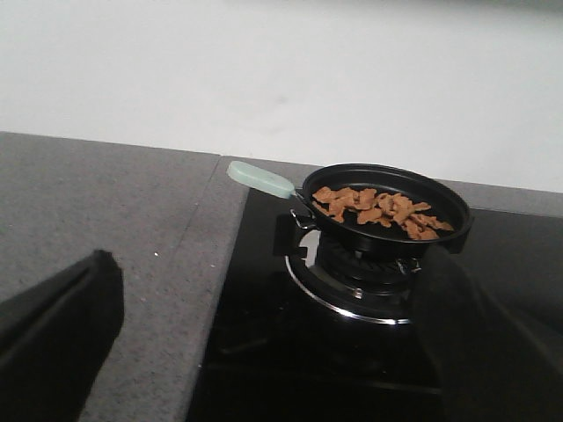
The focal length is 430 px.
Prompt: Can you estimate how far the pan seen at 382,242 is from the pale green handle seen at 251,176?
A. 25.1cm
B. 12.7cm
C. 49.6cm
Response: B

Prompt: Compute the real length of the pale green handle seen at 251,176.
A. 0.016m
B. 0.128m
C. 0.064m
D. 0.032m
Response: C

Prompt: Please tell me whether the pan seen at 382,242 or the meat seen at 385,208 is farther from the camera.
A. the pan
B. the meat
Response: B

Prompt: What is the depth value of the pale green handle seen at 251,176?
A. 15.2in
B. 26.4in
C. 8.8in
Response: A

